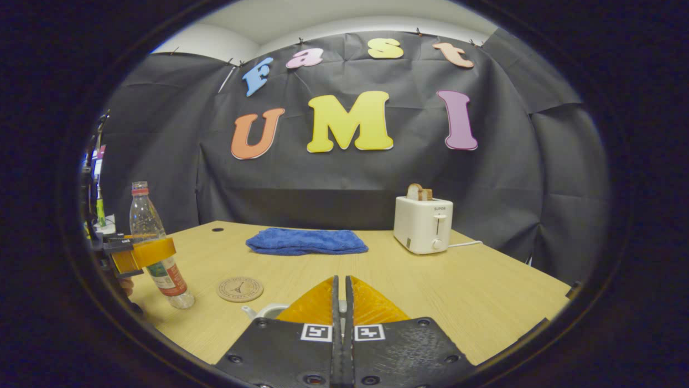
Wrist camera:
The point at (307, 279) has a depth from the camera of 32.6 cm.
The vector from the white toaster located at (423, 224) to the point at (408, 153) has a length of 35.4 cm.
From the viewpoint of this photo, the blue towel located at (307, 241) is 50.2 cm away.
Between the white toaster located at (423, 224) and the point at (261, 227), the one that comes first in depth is the white toaster located at (423, 224).
